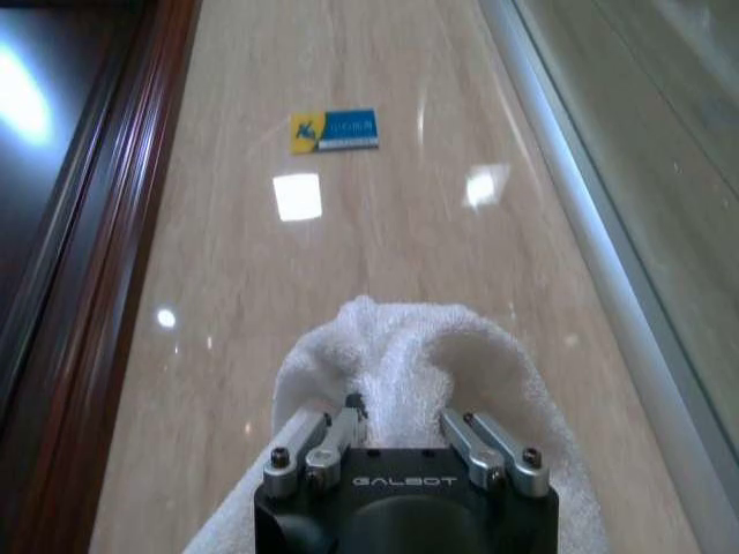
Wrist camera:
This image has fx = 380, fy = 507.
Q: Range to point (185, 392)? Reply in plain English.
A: Relative to the camera, point (185, 392) sits at a depth of 36.8 centimetres.
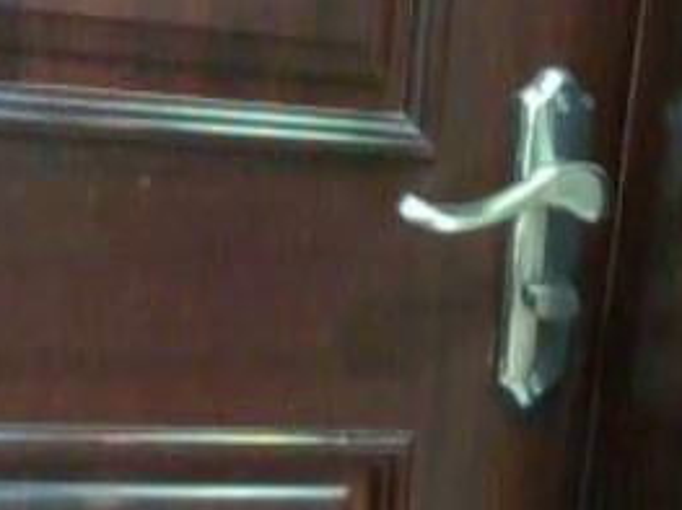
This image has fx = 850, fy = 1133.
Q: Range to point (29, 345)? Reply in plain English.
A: Relative to the camera, point (29, 345) sits at a depth of 46.3 centimetres.
